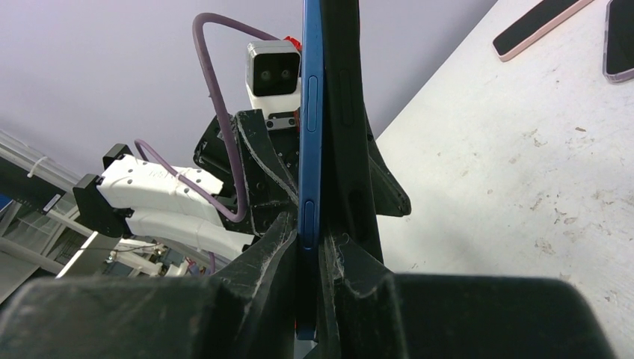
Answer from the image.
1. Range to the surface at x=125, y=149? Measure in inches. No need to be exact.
19 inches.
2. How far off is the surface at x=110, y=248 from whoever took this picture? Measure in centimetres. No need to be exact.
98 centimetres.
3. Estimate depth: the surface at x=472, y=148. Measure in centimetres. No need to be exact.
46 centimetres.
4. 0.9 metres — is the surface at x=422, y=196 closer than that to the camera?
Yep.
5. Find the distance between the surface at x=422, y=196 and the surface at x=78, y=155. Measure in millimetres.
729 millimetres.
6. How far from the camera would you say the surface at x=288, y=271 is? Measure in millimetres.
96 millimetres.
